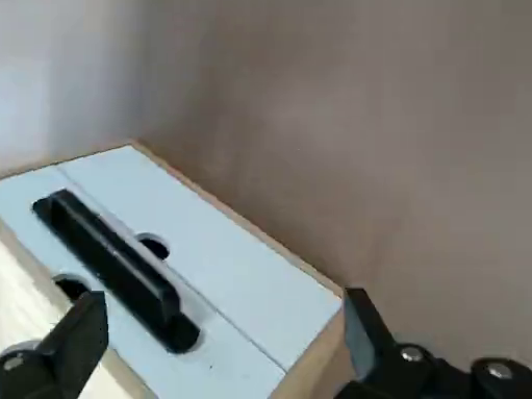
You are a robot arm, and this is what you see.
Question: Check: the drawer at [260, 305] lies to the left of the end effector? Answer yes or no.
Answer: No

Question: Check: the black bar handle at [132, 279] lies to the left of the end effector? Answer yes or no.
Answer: Yes

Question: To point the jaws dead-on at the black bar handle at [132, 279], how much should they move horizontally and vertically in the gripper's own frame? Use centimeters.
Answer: Left by 8.4 cm, then down by 6.3 cm

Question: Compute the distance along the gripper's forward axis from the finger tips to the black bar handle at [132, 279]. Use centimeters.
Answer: 14.9 cm

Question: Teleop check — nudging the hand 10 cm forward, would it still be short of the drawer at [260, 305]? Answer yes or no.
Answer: Yes

